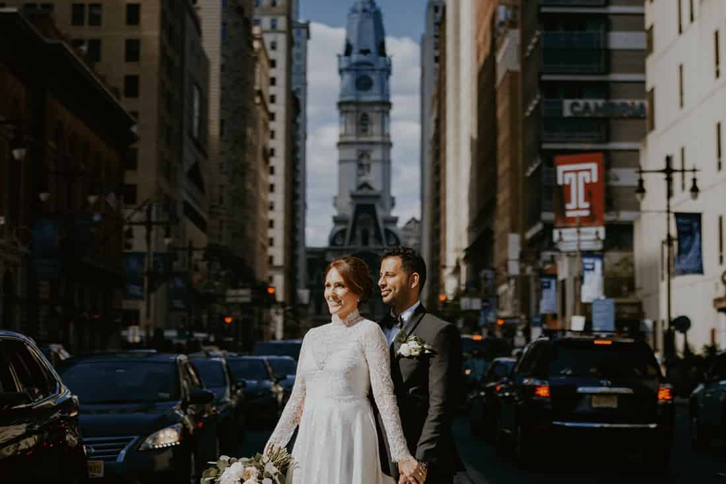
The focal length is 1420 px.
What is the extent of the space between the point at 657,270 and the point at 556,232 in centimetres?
530

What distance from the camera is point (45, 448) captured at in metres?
10.1

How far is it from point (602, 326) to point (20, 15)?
87.3 ft

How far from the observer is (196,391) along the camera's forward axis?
16185 millimetres

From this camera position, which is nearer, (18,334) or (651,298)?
(18,334)

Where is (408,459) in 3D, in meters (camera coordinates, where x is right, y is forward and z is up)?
(0.23, 7.08, -1.08)

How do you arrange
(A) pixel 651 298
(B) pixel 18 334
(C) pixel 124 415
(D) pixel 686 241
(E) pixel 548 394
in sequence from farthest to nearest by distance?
(A) pixel 651 298
(D) pixel 686 241
(E) pixel 548 394
(C) pixel 124 415
(B) pixel 18 334

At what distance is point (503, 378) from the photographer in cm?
2690

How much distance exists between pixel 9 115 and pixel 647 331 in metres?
30.1

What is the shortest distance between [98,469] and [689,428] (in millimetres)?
20831

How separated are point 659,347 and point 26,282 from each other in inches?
1186

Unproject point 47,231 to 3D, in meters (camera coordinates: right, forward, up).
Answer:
(-12.08, 54.55, 0.42)

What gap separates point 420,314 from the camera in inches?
305

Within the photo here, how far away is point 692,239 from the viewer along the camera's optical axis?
48.0 m

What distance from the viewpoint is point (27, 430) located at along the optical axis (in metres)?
9.78

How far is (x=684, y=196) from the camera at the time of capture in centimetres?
6338

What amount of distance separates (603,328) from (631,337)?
120ft

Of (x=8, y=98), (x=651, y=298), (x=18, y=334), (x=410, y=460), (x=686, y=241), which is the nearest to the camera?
(x=410, y=460)

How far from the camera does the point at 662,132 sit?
6784 centimetres

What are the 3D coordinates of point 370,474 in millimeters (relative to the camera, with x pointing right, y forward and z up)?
(38, 7016, -1143)

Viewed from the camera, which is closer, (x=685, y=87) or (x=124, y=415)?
(x=124, y=415)

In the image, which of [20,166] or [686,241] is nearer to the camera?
[686,241]

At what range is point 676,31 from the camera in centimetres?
6524
